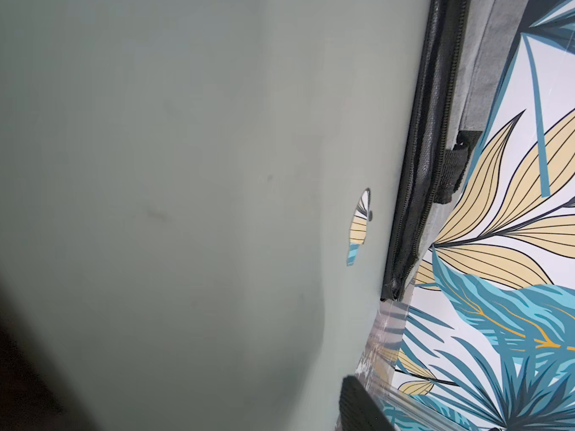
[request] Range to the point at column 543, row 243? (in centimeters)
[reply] 49.2cm.
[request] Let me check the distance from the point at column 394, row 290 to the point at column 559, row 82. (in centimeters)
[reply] 36.2cm.
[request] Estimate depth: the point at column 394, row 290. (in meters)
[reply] 0.268m.
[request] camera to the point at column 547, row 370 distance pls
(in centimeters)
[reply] 59.0cm.
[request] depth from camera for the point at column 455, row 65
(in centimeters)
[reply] 18.3cm.
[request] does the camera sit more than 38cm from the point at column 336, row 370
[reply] No.
